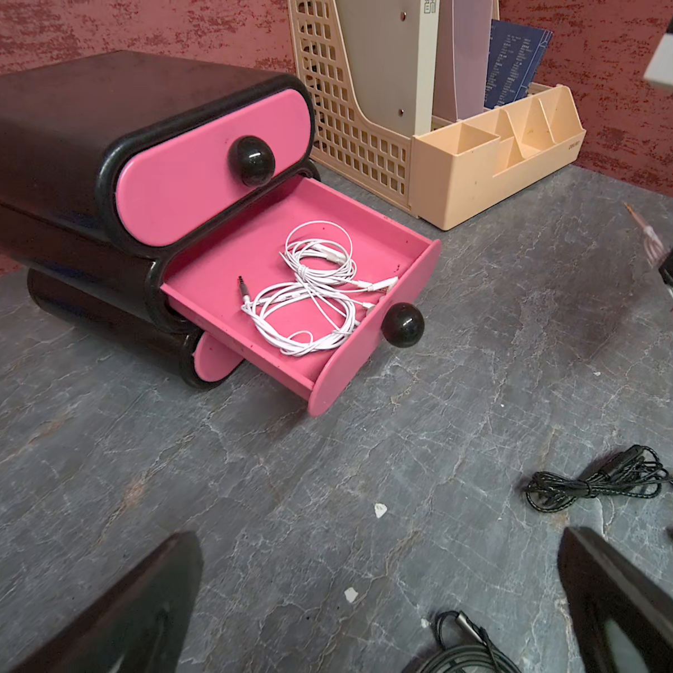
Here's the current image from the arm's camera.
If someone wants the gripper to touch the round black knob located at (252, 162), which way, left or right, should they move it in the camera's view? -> left
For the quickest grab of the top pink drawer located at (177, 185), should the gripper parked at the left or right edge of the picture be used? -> left
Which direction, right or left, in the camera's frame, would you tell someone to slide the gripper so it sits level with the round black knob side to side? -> left
